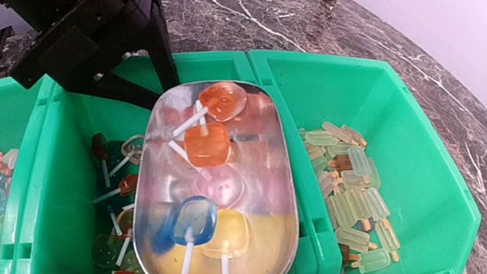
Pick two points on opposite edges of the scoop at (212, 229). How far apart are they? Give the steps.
Real size: about 5.5 cm
Edges: (134, 229), (297, 229)
Size in pixels = 297 - 134 = 163 px
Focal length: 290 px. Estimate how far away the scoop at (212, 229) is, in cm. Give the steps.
Distance from the camera = focal length * real size / size in pixels = 290 * 5.5 / 163 = 9.8 cm
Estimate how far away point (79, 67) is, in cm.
12.7
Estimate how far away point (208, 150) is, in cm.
11.4
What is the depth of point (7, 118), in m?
0.177
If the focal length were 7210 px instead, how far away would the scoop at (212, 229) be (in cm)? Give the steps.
Distance from the camera = focal length * real size / size in pixels = 7210 * 5.5 / 163 = 243.3 cm
